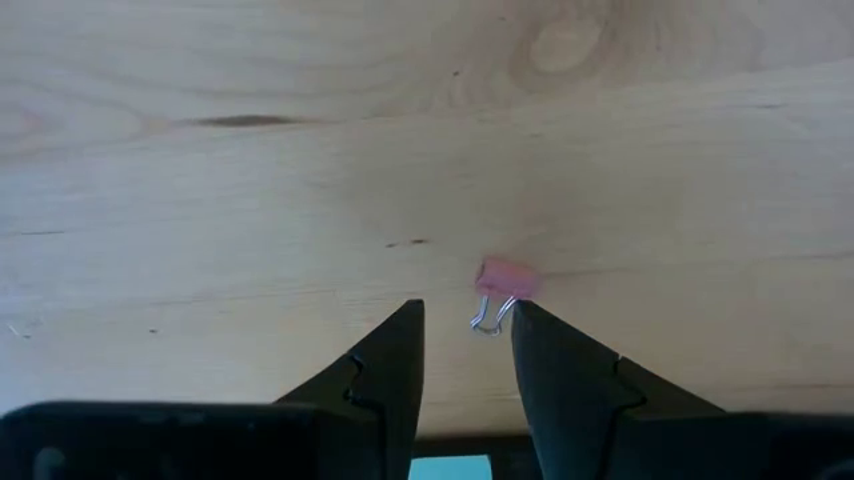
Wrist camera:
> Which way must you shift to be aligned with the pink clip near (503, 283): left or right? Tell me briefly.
To grasp the pink clip near (503, 283), the jaws have to slide right.
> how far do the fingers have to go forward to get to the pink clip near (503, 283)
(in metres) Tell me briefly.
The axial distance from the jaws to the pink clip near (503, 283) is 0.013 metres.
